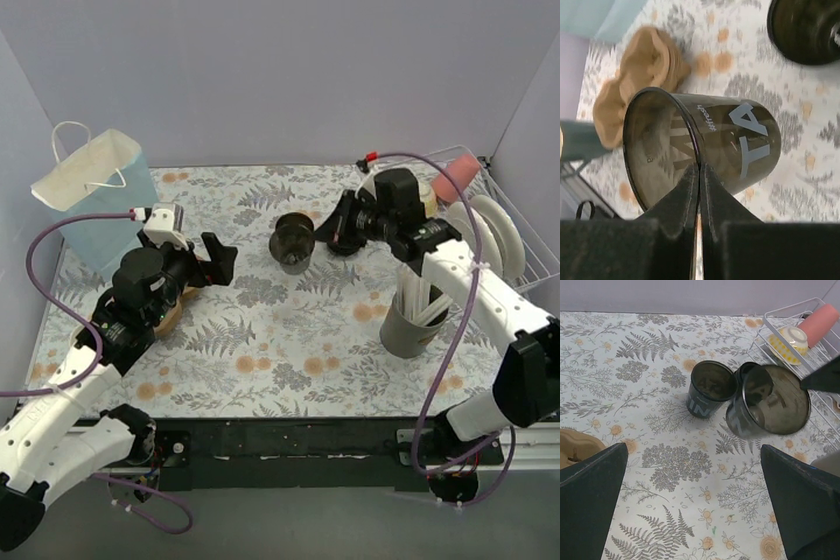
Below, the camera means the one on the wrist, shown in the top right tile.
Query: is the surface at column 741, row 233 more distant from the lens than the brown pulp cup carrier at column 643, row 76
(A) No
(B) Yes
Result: A
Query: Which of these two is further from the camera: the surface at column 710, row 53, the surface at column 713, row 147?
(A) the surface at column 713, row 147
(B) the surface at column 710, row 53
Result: B
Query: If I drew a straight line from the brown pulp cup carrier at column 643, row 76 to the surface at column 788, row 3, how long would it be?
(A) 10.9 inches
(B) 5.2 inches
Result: A
